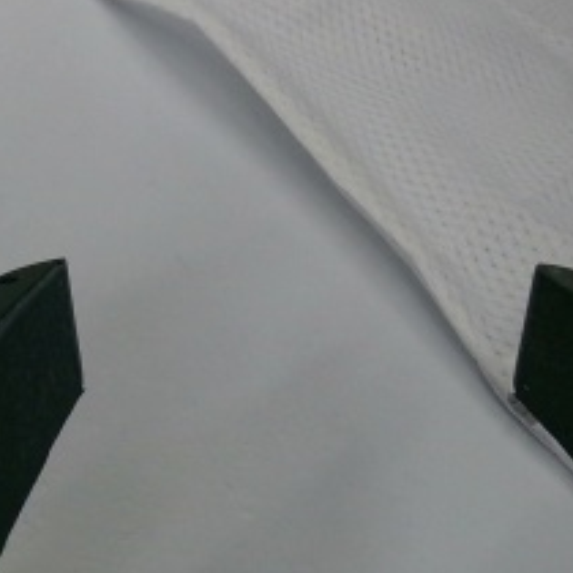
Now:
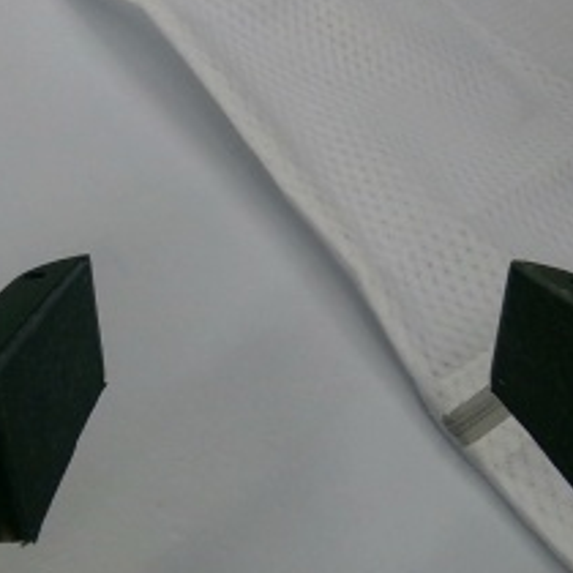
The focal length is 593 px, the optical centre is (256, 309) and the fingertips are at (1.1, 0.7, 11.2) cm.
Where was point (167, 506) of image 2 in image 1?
[235, 487]
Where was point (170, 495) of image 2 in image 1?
[237, 477]
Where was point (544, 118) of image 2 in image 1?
out of view
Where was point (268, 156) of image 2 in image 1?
[321, 153]
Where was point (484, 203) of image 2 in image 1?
[540, 187]
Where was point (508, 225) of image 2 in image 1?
[568, 207]
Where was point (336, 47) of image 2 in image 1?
[383, 48]
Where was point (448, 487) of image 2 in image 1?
[518, 467]
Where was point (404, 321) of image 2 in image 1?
[464, 304]
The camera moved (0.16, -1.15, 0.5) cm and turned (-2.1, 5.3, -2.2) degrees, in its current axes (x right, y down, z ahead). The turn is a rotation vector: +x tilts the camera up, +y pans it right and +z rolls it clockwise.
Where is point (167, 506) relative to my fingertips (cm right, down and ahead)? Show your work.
In image 1: (235, 487)
Lens distortion: small
Without the rotation = (235, 487) rotated by (2.1, -5.3, 2.2) degrees = (174, 463)
Parallax in y = 463 - 506 = -43 px
Pixels from centre = 463 - 309 = 154 px
Depth = (focal length * move down - pixels from centre * move ahead) / parallax = (593 * (-1.15) - 154 * 0.5) / (-43) = (-681.95 - 77) / (-43) = -758.95 / (-43) = 17.7 cm
Right of the camera = (x - centre x) * depth / focal length = (167 - 256) * 17.7 / 593 = -2.7 cm
Down from the camera = (y - centre y) * depth / focal length = (506 - 309) * 17.7 / 593 = 5.9 cm
Offset = (right, down, depth) - fingertips = (-2.7, 5.9, 17.7) - (1.1, 0.7, 11.2) = (-3.8, 5.2, 6.5) cm
Between the fingers? no
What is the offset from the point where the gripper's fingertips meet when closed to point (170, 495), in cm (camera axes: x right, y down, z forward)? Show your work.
In image 1: (237, 477)
Lens distortion: small
Without the rotation = (237, 477) rotated by (2.1, -5.3, 2.2) degrees = (176, 453)
Parallax in y = 453 - 495 = -42 px
Pixels from centre = 453 - 309 = 144 px
Depth = (focal length * move down - pixels from centre * move ahead) / parallax = (593 * (-1.15) - 144 * 0.5) / (-42) = (-681.95 - 72) / (-42) = -753.95 / (-42) = 18.0 cm
Right of the camera = (x - centre x) * depth / focal length = (170 - 256) * 18.0 / 593 = -2.6 cm
Down from the camera = (y - centre y) * depth / focal length = (495 - 309) * 18.0 / 593 = 5.6 cm
Offset = (right, down, depth) - fingertips = (-2.6, 5.6, 18.0) - (1.1, 0.7, 11.2) = (-3.7, 4.9, 6.8) cm
Between the fingers? no
